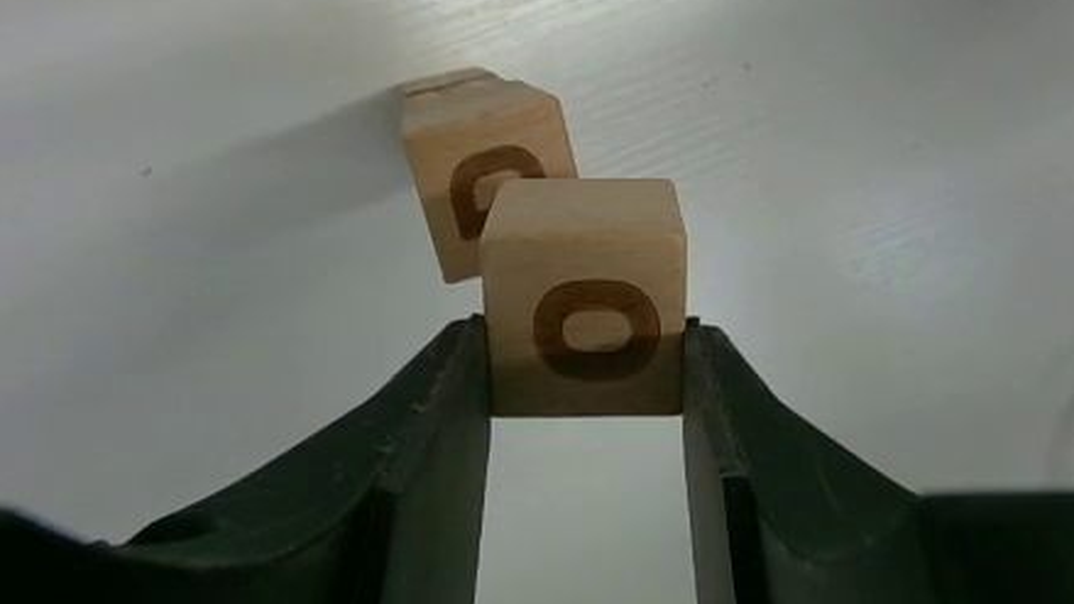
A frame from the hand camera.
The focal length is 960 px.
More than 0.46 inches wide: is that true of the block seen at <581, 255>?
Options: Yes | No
Yes
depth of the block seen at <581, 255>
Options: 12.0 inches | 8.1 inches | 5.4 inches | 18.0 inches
5.4 inches
